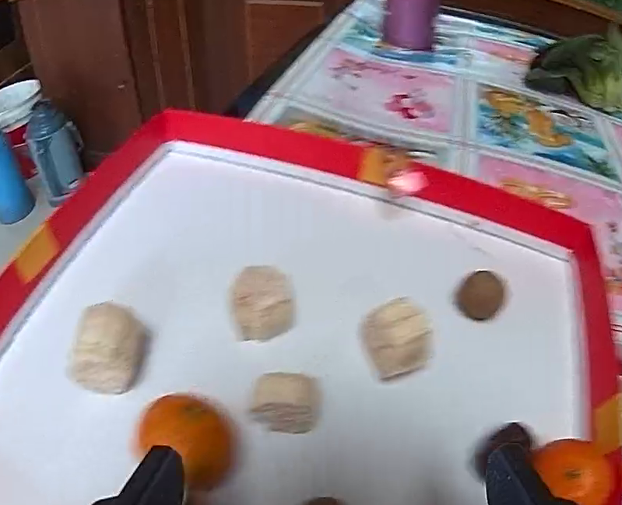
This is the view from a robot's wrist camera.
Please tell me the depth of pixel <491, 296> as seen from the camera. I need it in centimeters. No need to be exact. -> 20 centimeters
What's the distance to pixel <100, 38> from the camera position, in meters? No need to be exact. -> 1.24 meters
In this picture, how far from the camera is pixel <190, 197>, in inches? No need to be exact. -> 10 inches
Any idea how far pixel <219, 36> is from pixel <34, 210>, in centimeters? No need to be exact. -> 84 centimeters
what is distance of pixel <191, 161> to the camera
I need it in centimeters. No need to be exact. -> 28 centimeters
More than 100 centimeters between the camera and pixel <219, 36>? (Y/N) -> Y
